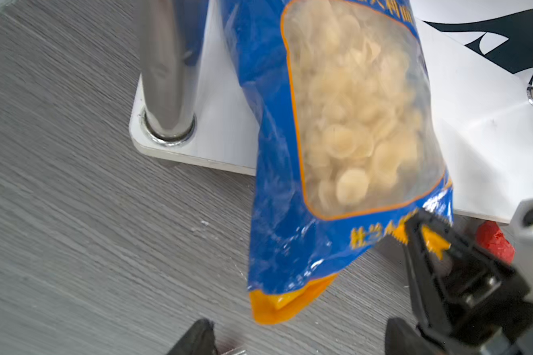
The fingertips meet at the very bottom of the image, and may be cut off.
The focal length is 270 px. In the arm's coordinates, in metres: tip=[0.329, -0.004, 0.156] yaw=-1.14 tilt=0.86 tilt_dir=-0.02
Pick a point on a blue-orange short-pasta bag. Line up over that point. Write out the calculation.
Blue-orange short-pasta bag: pixel (321, 27)
Spot straight below the gripper: (216, 297)
Gap right in the picture ≈ 0.026 m
Gap up in the picture ≈ 0.152 m
Picture right, in the arm's axes = (cos(yaw), sin(yaw)) = (cos(-1.14), sin(-1.14)) = (0.418, -0.909)
Picture up, in the arm's axes = (-sin(yaw), cos(yaw)) = (0.909, 0.418)
Move = gap right · picture right + gap up · picture up = 0.026 · (0.418, -0.909) + 0.152 · (0.909, 0.418) = (0.149, 0.040) m
New position = tip + move = (0.329, -0.004) + (0.149, 0.040) = (0.478, 0.036) m
Length of the move = √(0.149² + 0.040²) = 0.154 m
Lined up already (within 0.02 m)? 0.154 ≥ 0.02, so no
